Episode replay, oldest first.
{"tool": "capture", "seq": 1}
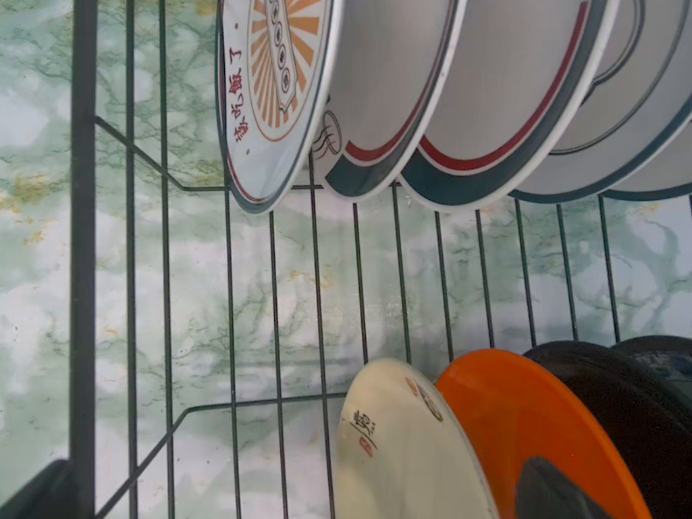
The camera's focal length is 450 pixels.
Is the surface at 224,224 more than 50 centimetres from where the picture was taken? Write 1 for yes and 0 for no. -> 0
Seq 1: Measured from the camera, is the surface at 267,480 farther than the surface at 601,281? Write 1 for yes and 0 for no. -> 0
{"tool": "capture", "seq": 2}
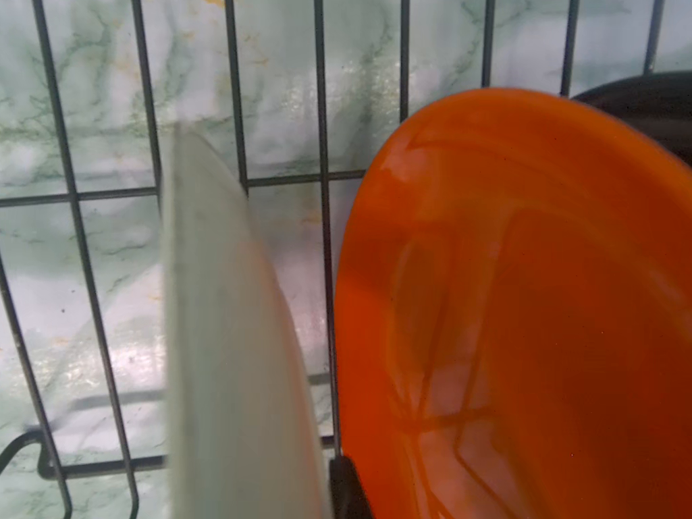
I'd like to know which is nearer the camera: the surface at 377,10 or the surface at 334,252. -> surface at 377,10
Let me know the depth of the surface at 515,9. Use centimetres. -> 17
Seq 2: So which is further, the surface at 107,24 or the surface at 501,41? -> surface at 501,41
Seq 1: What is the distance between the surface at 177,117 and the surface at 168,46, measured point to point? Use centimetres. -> 5
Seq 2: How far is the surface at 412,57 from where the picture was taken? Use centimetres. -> 16
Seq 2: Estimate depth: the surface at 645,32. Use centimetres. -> 18
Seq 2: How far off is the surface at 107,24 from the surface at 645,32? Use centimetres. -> 19
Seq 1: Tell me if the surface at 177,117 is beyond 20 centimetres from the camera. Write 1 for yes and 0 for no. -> 1
